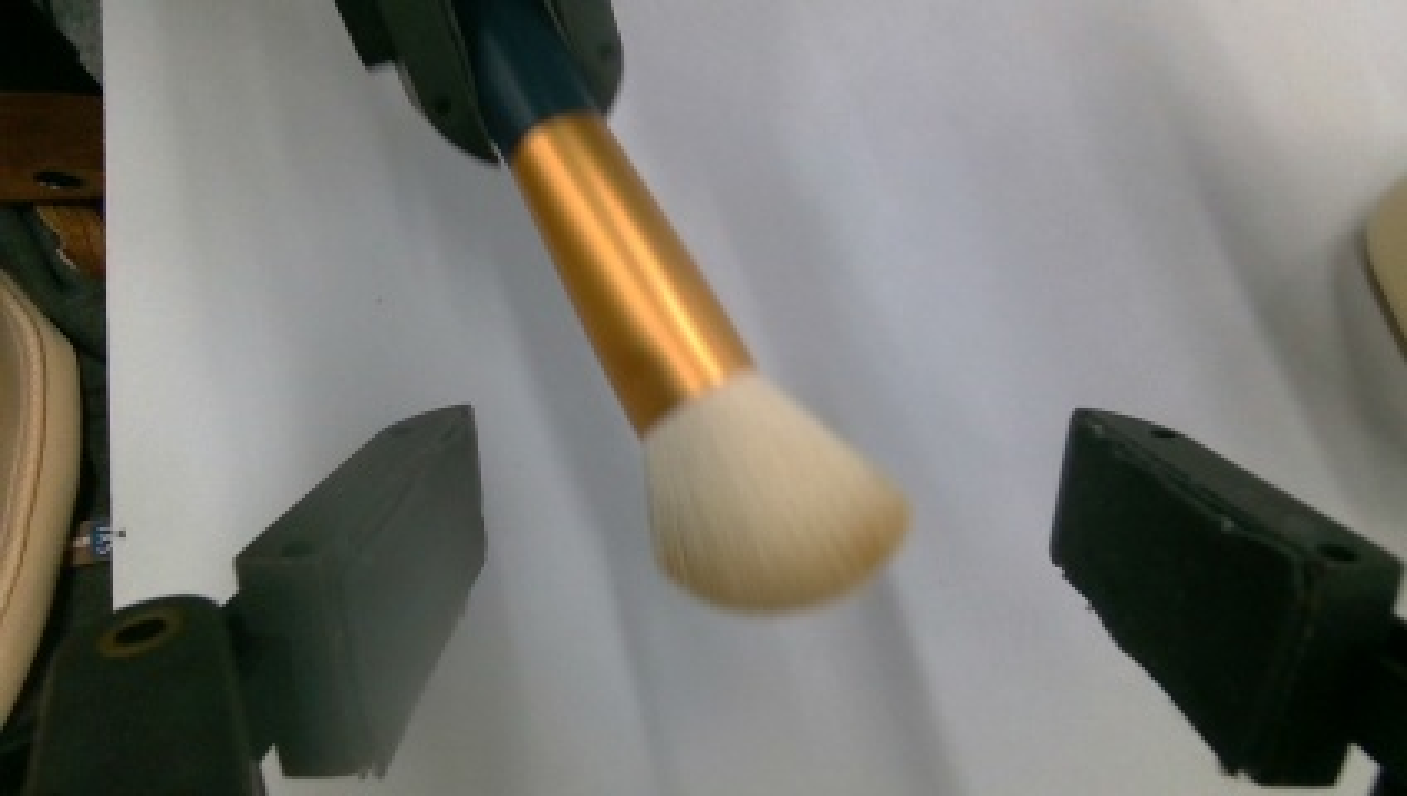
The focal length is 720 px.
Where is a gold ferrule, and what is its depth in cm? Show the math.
Position in the image: (662, 333)
Edges: (569, 292), (671, 230)
Apparent span = √((671 - 569)² + (292 - 230)²) = 119 px
Physical span ≈ 1.8 cm
Distance from the camera = focal length · physical span / apparent span = 720 · 1.8 / 119 = 10.9 cm
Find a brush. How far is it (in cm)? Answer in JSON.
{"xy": [778, 515], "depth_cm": 9.1}
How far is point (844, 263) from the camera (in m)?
0.17
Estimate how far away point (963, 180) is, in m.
0.18
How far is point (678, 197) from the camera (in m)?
0.18
